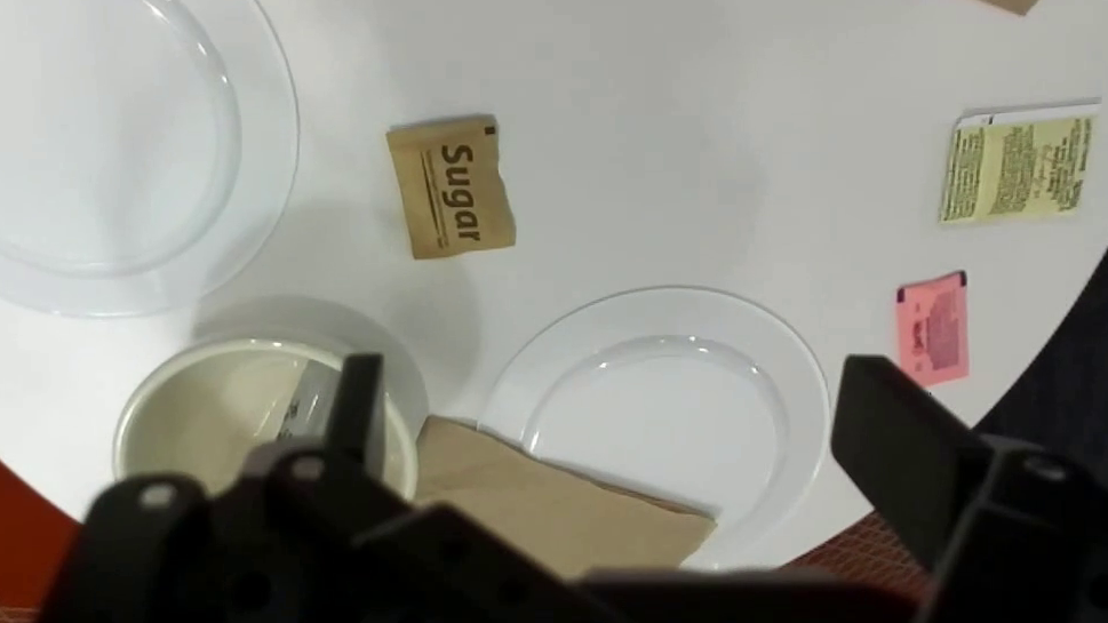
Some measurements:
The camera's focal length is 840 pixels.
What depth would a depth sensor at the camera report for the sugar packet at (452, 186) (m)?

About 0.378m from the camera.

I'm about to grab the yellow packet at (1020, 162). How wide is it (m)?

About 0.067m, judging by the image.

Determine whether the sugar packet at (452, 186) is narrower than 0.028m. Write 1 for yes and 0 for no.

0

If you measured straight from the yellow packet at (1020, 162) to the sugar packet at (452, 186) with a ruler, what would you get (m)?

About 0.265m apart.

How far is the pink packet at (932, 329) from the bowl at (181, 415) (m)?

Somewhere around 0.369m.

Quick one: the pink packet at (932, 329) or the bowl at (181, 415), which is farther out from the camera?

It's the pink packet.

